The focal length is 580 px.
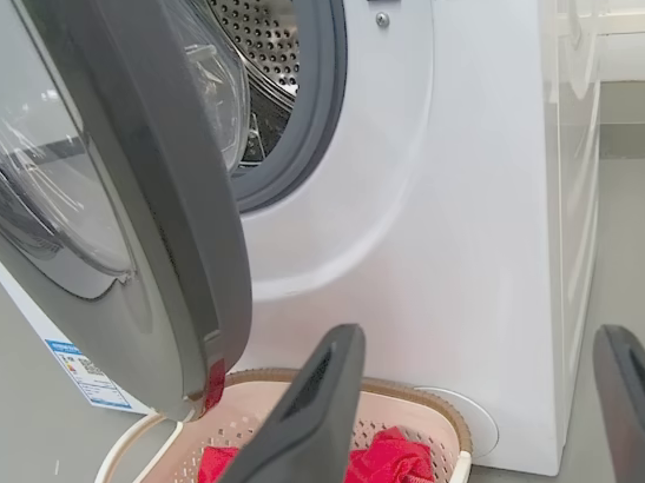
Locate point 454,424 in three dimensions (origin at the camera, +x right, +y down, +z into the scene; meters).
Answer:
(0.099, 0.142, 0.432)

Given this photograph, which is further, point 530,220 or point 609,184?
point 609,184

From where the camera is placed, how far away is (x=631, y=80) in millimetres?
1015

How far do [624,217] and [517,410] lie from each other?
491mm

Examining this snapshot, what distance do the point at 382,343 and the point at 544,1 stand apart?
0.292 meters

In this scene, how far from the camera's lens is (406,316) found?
0.448 metres

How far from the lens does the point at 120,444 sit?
0.507 m

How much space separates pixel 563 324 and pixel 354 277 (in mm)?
168

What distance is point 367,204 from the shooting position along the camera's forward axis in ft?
1.401

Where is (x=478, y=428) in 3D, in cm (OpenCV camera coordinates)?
(13.2, 16.4, 48.5)

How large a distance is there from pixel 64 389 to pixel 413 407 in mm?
547

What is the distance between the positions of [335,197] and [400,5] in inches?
5.99

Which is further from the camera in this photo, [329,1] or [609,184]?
[609,184]

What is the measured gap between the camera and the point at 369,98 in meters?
0.380

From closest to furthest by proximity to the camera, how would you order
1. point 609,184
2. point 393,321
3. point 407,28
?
1. point 407,28
2. point 393,321
3. point 609,184

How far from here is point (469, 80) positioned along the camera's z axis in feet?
1.057

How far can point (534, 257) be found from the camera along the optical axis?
0.366 m

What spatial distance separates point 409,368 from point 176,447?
21.3cm

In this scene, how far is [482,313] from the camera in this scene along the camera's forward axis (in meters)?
0.412

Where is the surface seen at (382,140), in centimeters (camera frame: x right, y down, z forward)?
(4.0, -6.8, 39.3)

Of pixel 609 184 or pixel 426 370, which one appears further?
pixel 609 184

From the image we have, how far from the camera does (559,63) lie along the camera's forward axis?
0.322 m

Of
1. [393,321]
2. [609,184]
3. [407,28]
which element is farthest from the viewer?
[609,184]
